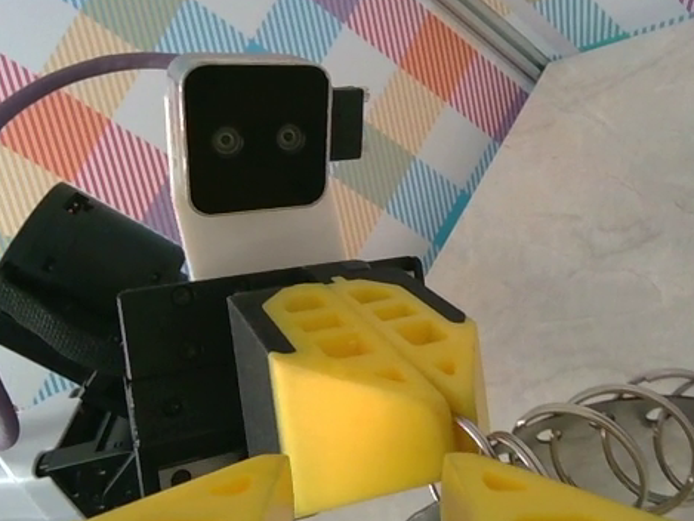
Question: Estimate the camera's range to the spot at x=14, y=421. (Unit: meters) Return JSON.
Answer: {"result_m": 0.258}

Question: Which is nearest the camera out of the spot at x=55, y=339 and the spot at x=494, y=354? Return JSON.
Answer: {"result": "spot at x=55, y=339"}

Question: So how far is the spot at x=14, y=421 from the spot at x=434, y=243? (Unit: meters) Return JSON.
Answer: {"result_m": 0.639}

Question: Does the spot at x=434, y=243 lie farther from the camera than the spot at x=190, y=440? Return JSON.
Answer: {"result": true}

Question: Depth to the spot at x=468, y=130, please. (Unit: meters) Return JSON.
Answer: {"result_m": 0.823}

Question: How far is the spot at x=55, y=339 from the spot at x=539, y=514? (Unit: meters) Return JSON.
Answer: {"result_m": 0.204}

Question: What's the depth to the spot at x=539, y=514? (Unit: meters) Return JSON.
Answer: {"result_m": 0.069}

